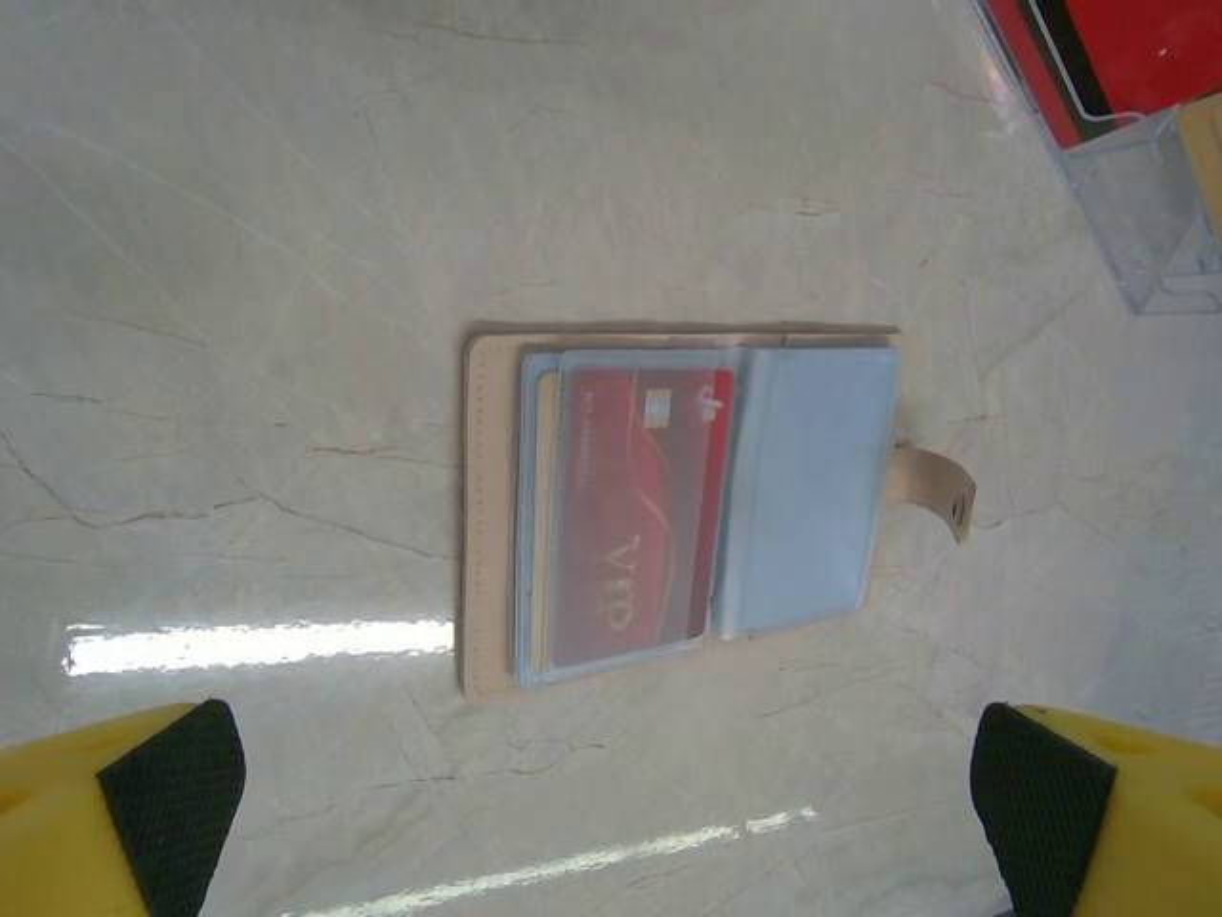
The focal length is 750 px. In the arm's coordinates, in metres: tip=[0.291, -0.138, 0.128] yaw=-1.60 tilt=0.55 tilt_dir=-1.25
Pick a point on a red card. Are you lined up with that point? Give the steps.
Red card: at (646, 507)
Going straight down, the gripper lands at: (375, 499)
Offset right in the picture ~ 0.073 m
Offset up in the picture ~ -0.013 m
Picture right, in the arm's axes = (cos(yaw), sin(yaw)) = (cos(-1.60), sin(-1.60)) = (-0.029, -1.000)
Picture up, in the arm's axes = (-sin(yaw), cos(yaw)) = (1.000, -0.029)
Move = offset right * picture right + offset up * picture up = 0.073 * (-0.029, -1.000) + (-0.013) * (1.000, -0.029) = (-0.015, -0.073) m
New position = tip + move = (0.291, -0.138) + (-0.015, -0.073) = (0.276, -0.211) m
Distance to move = sqrt((-0.015)**2 + (-0.073)**2) = 0.075 m
Lined up (within 0.02 m)? 0.075 >= 0.02, so no
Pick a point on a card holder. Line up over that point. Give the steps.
Card holder: at (821, 478)
Going straight down, the gripper lands at: (375, 499)
Offset right in the picture ~ 0.140 m
Offset up in the picture ~ -0.014 m, ignoring height (the point only appears above the landing spot because of the viewpoint)
Picture right, in the arm's axes = (cos(yaw), sin(yaw)) = (cos(-1.60), sin(-1.60)) = (-0.029, -1.000)
Picture up, in the arm's axes = (-sin(yaw), cos(yaw)) = (1.000, -0.029)
Move = offset right * picture right + offset up * picture up = 0.140 * (-0.029, -1.000) + (-0.014) * (1.000, -0.029) = (-0.018, -0.140) m
New position = tip + move = (0.291, -0.138) + (-0.018, -0.140) = (0.273, -0.278) m
Distance to move = sqrt((-0.018)**2 + (-0.140)**2) = 0.141 m
Lined up before the move (within 0.02 m)? 0.141 >= 0.02, so no
